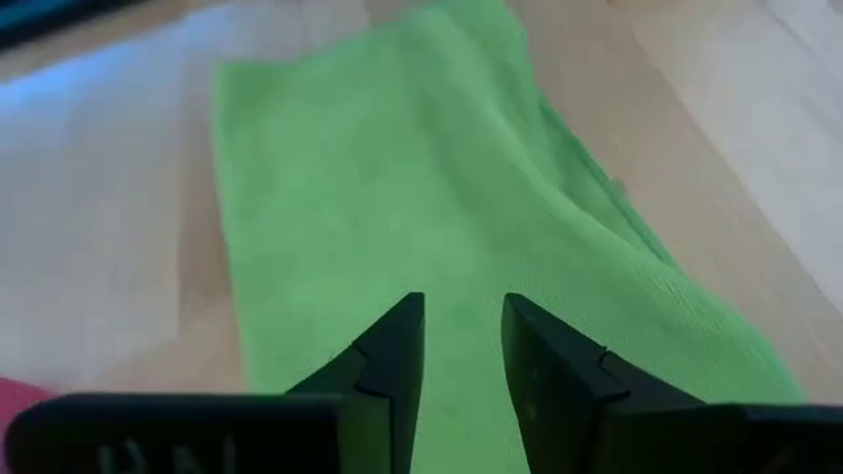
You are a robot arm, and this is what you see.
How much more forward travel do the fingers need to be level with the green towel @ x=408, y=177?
About 130 mm.
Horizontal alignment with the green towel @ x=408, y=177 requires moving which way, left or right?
Left.
